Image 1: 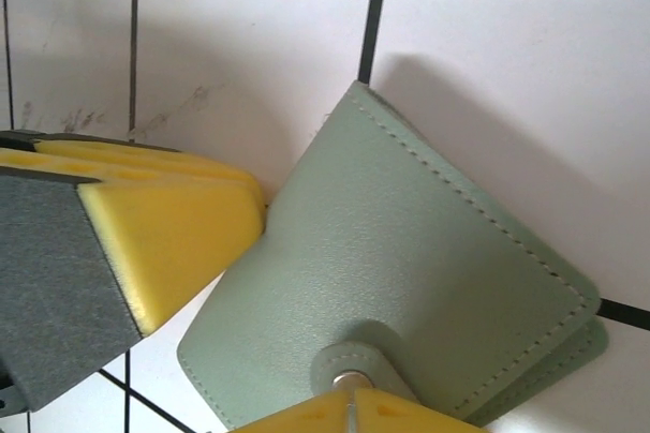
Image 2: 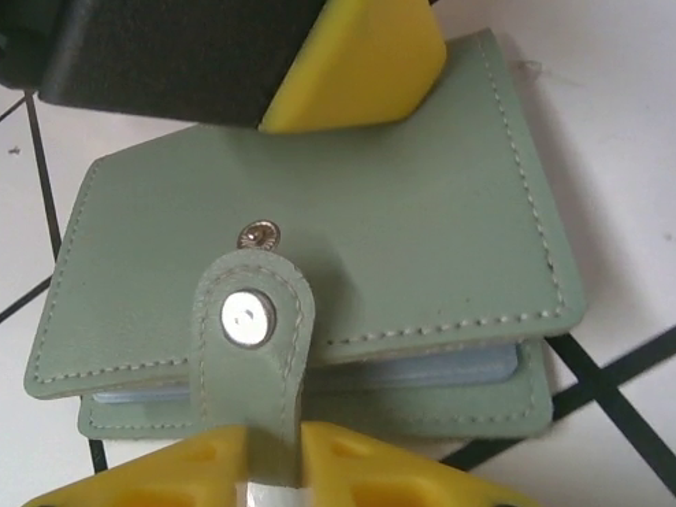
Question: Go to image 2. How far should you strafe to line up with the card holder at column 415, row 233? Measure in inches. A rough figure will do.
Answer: 1 inch to the right

